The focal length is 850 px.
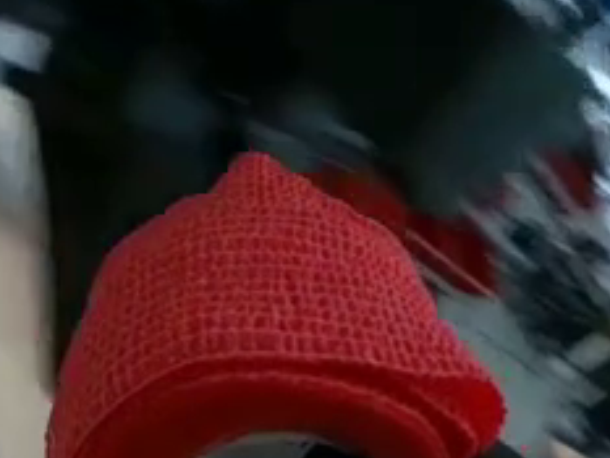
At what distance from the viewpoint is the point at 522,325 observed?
170.49 inches

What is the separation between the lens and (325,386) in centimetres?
8.9

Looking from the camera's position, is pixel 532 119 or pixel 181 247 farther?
pixel 532 119

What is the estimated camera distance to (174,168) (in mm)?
182

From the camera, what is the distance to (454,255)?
3667 mm

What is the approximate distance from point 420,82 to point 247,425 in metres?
0.085

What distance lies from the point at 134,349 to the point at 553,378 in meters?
4.367

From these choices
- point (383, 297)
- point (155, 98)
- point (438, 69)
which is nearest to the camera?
point (383, 297)

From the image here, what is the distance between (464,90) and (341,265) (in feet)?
0.188

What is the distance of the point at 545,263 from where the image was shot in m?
4.358

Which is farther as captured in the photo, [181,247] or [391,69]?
[391,69]

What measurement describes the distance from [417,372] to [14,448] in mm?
440

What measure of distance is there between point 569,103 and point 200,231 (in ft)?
0.282

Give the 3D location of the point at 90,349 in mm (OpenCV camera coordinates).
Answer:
(-26, 15, 103)

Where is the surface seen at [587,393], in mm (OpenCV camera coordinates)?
(1412, 823, 4108)

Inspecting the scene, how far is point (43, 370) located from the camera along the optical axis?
54.9 centimetres

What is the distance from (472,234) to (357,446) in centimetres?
367.6

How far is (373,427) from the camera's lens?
0.088 meters

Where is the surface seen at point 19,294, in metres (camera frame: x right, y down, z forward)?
(-0.196, 0.046, 0.588)

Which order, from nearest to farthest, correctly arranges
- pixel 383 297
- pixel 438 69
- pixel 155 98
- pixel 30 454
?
pixel 383 297
pixel 438 69
pixel 155 98
pixel 30 454

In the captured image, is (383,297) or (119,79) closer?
(383,297)

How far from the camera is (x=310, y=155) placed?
205mm

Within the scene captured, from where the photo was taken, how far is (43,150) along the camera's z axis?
0.680ft
